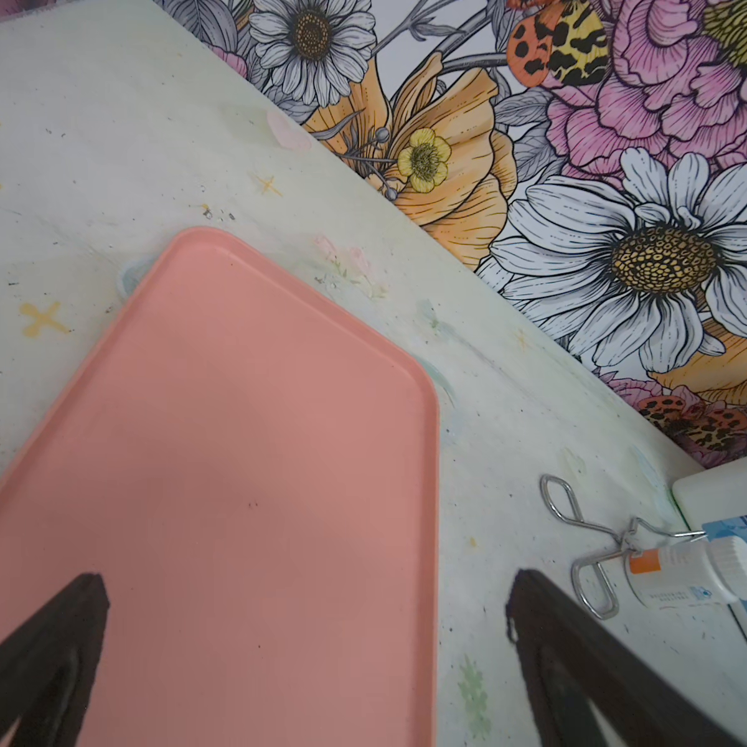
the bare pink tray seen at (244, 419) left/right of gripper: Left.
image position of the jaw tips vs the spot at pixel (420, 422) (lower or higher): Lower.
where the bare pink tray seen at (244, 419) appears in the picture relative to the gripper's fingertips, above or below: Above.
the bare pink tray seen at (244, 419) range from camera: 24.9 cm.
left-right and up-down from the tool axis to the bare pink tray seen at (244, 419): Left by 4.1 cm, down by 5.3 cm.
